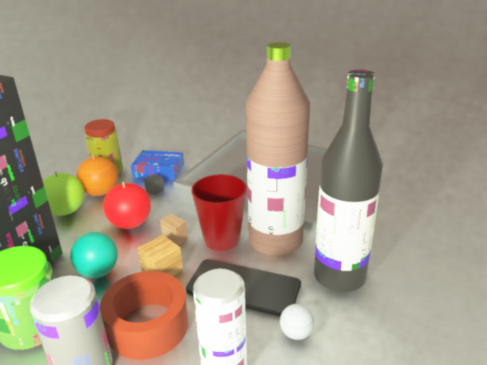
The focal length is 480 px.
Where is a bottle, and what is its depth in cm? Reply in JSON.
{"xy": [348, 193], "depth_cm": 58.9}
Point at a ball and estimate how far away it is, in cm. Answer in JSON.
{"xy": [297, 322], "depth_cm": 58.0}
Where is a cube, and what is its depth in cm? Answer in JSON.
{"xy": [154, 184], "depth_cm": 89.1}
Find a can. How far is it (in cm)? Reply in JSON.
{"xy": [70, 322], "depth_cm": 49.0}
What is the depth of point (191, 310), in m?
0.65
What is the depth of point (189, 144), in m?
1.08
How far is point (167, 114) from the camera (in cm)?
122.3
